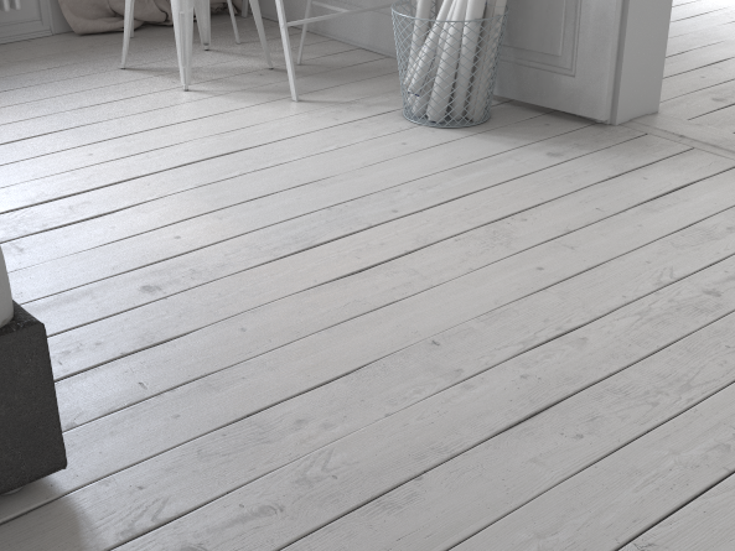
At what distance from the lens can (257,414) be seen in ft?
6.74

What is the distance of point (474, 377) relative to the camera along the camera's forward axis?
2168 millimetres

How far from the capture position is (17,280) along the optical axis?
2570mm

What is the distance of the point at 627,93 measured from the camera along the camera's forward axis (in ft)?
11.7

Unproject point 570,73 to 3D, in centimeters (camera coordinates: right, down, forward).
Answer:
(66, -65, 356)

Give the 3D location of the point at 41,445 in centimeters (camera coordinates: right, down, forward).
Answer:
(-53, 28, 179)

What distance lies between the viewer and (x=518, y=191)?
306cm

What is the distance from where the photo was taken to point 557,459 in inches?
75.5

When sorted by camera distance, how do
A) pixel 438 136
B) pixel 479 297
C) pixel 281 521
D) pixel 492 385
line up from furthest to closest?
pixel 438 136, pixel 479 297, pixel 492 385, pixel 281 521

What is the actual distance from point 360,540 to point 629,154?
6.42 feet

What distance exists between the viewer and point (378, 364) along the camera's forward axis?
2.22 m

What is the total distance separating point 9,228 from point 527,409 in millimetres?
1492

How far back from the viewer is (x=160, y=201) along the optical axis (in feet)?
9.84

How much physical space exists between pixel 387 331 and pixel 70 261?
83 centimetres

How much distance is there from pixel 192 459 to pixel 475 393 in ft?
1.83

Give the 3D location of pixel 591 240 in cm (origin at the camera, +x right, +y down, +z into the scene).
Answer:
(56, -9, 276)

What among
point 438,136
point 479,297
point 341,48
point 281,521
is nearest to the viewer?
point 281,521

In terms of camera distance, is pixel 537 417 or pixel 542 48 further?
pixel 542 48

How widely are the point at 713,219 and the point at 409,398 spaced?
47.2 inches

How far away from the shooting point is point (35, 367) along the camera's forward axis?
174 cm

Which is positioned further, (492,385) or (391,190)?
(391,190)

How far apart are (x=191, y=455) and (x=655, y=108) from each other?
7.65ft

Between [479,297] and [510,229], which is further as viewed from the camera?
[510,229]
